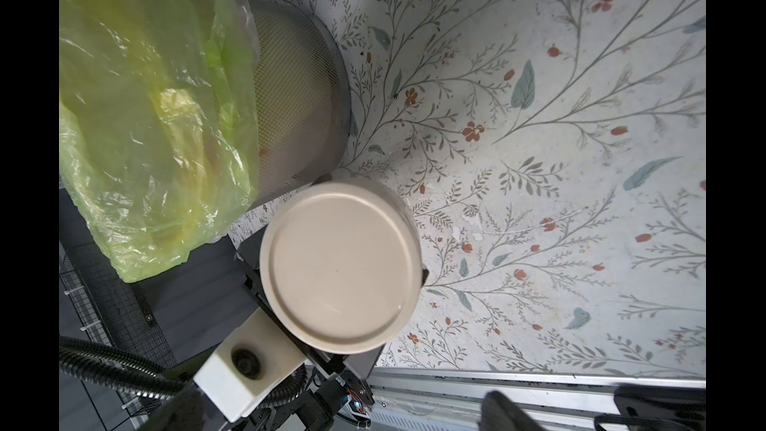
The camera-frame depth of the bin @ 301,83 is 31.2 centimetres.
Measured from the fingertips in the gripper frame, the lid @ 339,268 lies 0.3 centimetres left, 1.9 centimetres up and 5.3 centimetres forward.
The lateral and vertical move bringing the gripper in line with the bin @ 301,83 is 4.8 centimetres left and 9.6 centimetres up.
